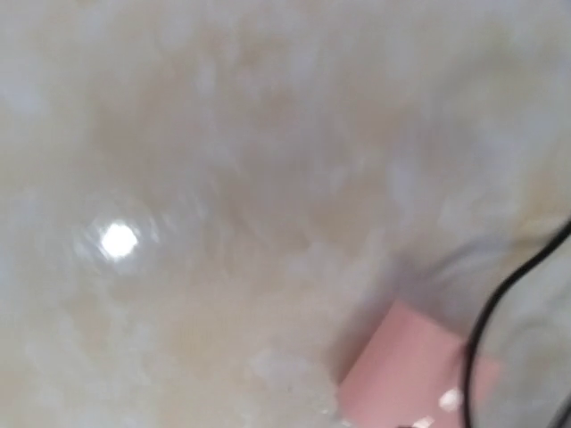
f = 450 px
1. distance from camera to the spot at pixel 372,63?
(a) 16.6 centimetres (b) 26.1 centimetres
(a)
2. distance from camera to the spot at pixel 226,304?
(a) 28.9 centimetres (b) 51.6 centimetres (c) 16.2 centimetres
(c)
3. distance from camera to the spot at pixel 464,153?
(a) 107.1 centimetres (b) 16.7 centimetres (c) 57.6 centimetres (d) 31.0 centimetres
(b)
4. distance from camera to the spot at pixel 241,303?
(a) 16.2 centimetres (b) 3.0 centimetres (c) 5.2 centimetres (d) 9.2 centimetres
(a)
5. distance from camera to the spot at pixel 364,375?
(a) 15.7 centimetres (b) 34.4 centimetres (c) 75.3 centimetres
(a)
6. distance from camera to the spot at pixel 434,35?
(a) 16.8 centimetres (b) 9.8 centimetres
(a)
